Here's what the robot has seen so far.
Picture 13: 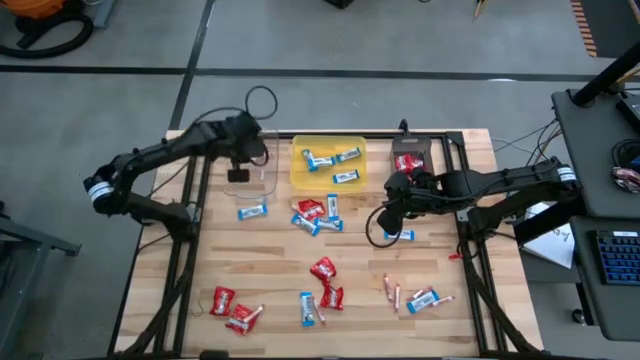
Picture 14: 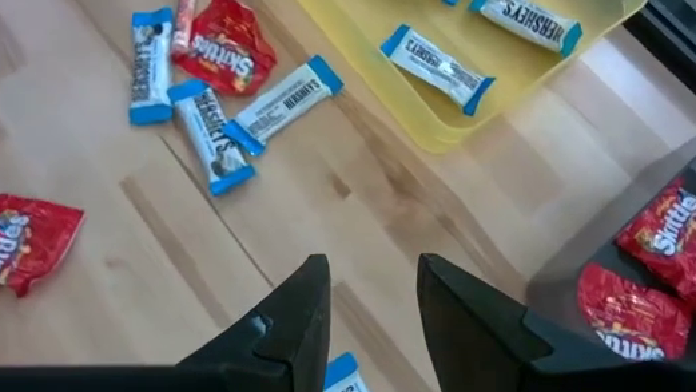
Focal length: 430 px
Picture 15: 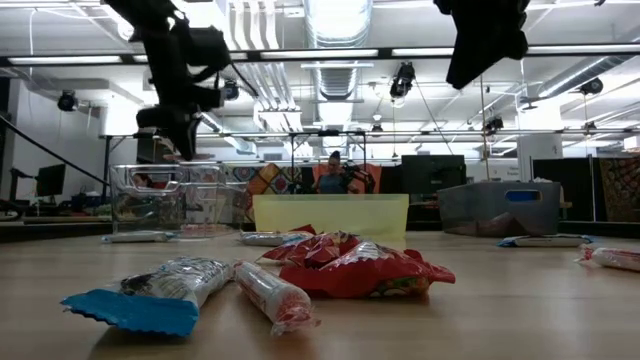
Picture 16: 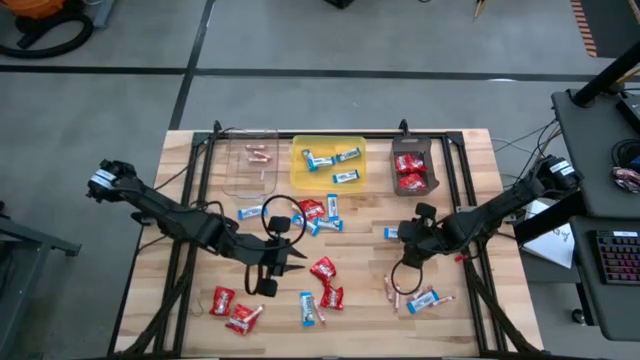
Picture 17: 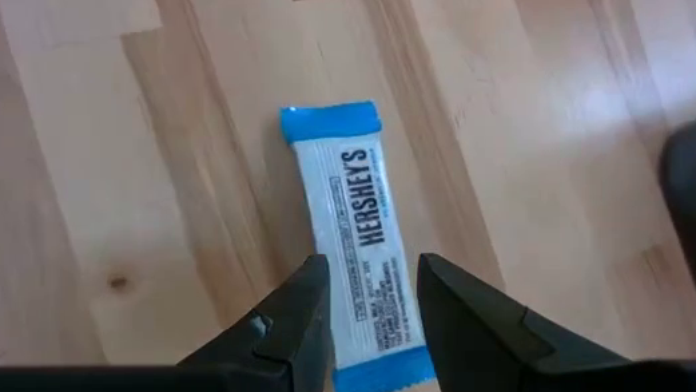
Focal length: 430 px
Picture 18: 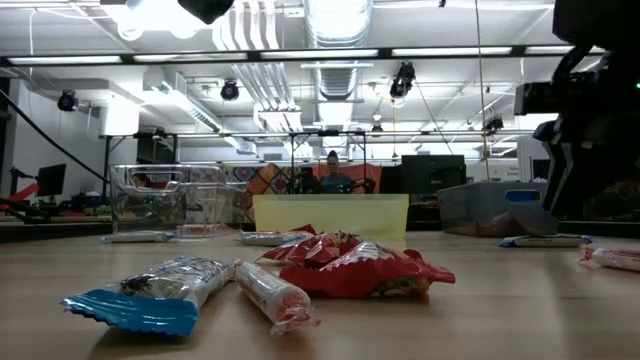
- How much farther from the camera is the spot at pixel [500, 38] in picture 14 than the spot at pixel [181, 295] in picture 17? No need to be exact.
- 9 inches.
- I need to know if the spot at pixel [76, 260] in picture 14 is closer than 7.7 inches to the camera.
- No.
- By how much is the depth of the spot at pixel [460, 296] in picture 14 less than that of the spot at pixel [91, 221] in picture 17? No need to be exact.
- 2 inches.
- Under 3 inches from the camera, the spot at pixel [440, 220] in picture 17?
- No.
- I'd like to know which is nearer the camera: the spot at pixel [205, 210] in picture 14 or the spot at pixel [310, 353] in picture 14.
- The spot at pixel [310, 353] in picture 14.
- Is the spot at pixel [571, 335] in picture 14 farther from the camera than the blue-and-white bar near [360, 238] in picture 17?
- No.
